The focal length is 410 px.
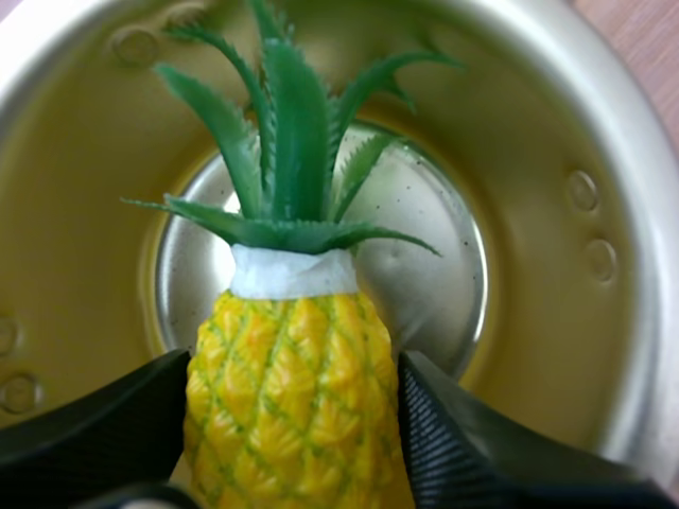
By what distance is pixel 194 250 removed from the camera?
0.15m

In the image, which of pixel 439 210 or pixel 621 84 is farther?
pixel 439 210

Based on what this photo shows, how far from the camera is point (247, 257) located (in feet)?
0.31

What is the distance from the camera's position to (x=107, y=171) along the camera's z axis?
124mm

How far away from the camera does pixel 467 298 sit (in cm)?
14.3

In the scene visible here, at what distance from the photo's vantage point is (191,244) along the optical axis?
153 millimetres

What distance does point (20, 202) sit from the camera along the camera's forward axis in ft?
0.34

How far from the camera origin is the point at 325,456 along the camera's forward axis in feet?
0.28

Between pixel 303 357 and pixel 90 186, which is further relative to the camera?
pixel 90 186

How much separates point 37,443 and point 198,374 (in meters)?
0.03

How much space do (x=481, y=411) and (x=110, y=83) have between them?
11.5 centimetres

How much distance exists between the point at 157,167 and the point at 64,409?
0.276 ft

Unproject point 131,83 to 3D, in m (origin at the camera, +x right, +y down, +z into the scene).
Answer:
(-0.056, -0.046, 0.107)

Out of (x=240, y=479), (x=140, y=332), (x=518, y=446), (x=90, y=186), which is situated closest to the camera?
(x=518, y=446)

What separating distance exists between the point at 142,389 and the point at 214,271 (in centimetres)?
6.7

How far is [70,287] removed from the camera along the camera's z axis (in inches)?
4.93

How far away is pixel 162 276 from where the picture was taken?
154 millimetres

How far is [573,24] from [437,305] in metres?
0.09

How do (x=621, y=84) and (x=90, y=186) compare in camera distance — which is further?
(x=90, y=186)

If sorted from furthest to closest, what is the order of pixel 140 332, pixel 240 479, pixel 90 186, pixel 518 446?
pixel 140 332, pixel 90 186, pixel 240 479, pixel 518 446

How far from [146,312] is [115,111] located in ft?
0.24

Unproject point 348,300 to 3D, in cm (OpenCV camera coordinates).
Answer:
(0.1, 1.0, 9.8)

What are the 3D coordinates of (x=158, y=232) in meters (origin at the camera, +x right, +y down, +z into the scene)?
(-0.068, -0.009, 0.152)
